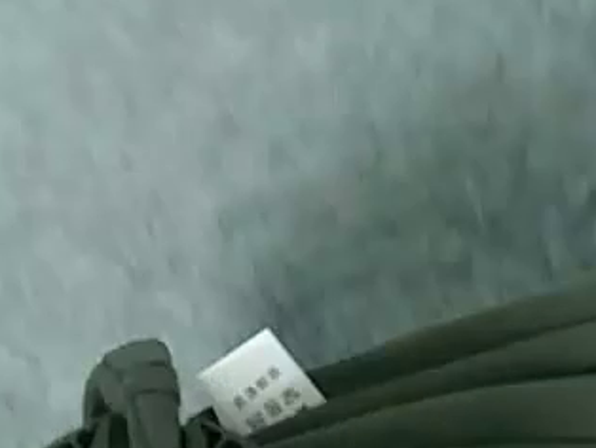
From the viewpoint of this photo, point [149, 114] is 388 millimetres away.
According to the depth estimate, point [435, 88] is 376 millimetres from the camera.
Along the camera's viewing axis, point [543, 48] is 377 millimetres out.
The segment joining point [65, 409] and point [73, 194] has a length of 97 millimetres.
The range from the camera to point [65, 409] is 341 millimetres.
